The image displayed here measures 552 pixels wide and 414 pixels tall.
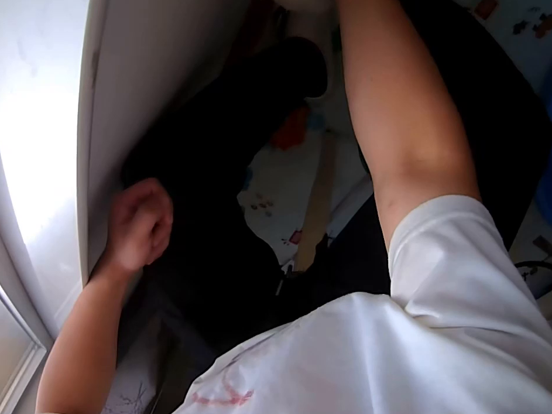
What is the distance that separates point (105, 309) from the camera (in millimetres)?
342

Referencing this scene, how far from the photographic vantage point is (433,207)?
218mm

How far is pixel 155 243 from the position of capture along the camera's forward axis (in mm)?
354

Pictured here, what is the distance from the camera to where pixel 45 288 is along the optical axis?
583 mm

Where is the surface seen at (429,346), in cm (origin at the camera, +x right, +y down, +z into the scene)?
(8.2, 7.6, 17.0)

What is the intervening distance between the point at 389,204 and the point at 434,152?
0.167 feet

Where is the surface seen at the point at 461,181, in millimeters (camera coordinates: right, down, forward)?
(131, -15, 228)

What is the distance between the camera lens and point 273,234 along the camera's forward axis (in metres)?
1.118

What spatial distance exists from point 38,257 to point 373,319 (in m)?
0.540

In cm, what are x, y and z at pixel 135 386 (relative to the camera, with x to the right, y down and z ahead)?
(-43.6, 59.2, 98.9)

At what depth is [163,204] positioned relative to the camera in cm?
33.7

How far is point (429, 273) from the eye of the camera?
195 mm

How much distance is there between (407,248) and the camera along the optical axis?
21.8cm

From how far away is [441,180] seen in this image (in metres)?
0.231
